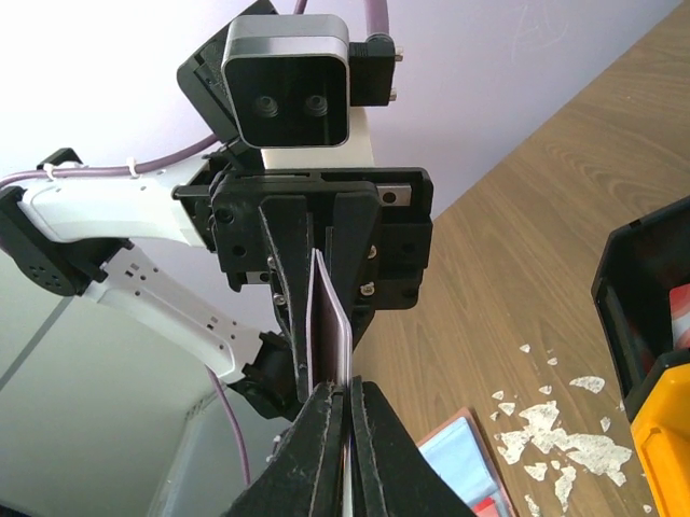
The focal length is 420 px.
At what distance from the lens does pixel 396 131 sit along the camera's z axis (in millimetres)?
687

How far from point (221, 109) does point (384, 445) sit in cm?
23.3

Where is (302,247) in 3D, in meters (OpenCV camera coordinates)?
(-0.017, -0.005, 0.159)

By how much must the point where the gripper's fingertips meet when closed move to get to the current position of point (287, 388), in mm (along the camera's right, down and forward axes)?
(-74, 126, 428)

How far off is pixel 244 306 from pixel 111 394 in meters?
0.485

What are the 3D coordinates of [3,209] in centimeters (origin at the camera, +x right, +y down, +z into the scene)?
(-29.4, -4.3, 35.7)

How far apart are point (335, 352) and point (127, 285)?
0.413 m

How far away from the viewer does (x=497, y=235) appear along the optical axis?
55.2 centimetres

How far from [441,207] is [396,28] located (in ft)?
0.972

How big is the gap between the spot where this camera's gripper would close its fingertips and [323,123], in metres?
0.104

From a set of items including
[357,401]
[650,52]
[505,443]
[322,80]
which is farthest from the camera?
[650,52]

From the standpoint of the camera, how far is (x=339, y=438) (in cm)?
6.9

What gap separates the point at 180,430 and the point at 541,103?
3.462 ft

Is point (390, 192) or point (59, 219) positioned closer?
point (390, 192)

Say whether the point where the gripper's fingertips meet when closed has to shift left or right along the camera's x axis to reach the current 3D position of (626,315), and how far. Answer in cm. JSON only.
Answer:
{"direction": "right", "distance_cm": 20.4}

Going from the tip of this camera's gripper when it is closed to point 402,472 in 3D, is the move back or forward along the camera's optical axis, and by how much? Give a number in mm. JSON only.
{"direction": "back", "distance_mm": 38}

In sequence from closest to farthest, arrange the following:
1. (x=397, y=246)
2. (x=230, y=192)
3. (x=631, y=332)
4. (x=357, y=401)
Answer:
(x=357, y=401)
(x=230, y=192)
(x=397, y=246)
(x=631, y=332)

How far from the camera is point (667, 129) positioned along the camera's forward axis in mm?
440

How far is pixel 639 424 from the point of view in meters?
0.248

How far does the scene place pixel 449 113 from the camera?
2.213ft

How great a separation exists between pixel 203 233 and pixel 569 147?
48.5 cm

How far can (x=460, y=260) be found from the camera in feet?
1.907

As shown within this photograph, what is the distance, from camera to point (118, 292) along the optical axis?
44.2 centimetres

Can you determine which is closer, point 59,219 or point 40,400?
point 59,219

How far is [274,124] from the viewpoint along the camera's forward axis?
0.157 metres

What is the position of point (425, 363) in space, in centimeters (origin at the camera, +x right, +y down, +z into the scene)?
(9.4, 12.3, 50.2)

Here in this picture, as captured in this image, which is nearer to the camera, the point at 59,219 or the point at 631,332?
the point at 631,332
